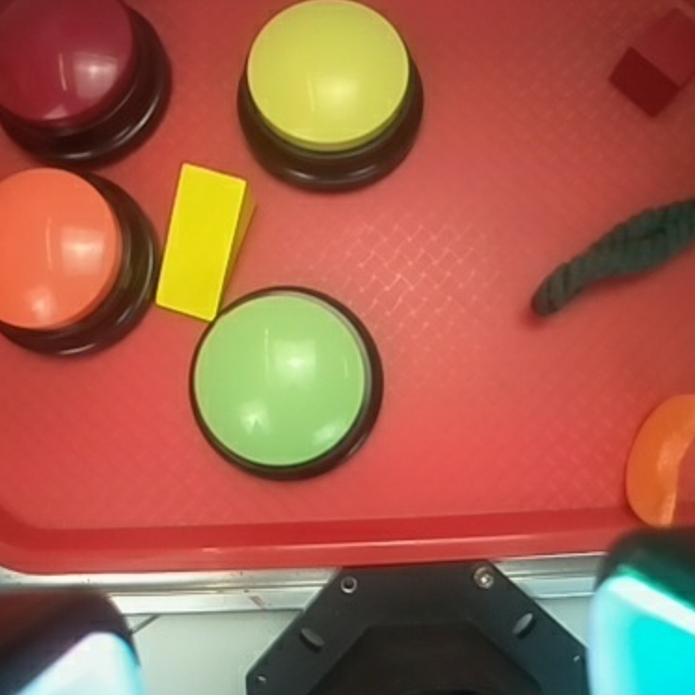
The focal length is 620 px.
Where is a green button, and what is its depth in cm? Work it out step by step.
Pixel: (282, 379)
Endpoints: (286, 289), (286, 477)
Size in pixels = 477 - 289 = 188 px
Actual size ≈ 8.1 cm
Depth = focal length × actual size / size in pixels = 620 × 8.1 / 188 = 26.7 cm
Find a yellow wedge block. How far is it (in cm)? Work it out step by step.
Pixel: (205, 239)
Endpoints: (184, 314), (220, 173)
Size in pixels = √((220 - 184)² + (314 - 173)²) = 146 px
Actual size ≈ 6.8 cm
Depth = focal length × actual size / size in pixels = 620 × 6.8 / 146 = 28.9 cm
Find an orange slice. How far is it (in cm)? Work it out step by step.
Pixel: (666, 457)
Endpoints: (641, 519), (679, 396)
Size in pixels = √((679 - 641)² + (519 - 396)²) = 129 px
Actual size ≈ 6.1 cm
Depth = focal length × actual size / size in pixels = 620 × 6.1 / 129 = 29.3 cm
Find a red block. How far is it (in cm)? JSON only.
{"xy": [662, 60], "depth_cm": 28.6}
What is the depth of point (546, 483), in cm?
29.4
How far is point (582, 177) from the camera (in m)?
0.303
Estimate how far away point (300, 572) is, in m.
0.293
